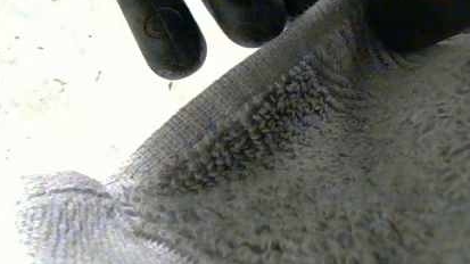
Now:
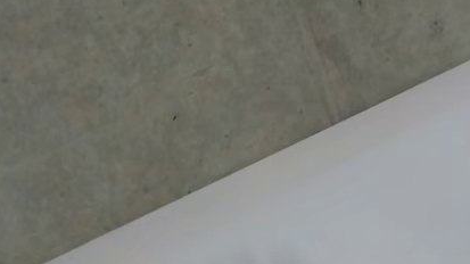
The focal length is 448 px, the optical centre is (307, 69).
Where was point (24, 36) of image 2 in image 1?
out of view
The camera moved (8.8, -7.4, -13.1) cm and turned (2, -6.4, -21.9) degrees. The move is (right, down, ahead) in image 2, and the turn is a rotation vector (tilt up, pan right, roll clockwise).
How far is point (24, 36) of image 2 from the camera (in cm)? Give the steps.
Same point in image 1: out of view, so can't triangulate
Depth by eye ~ 52.7 cm
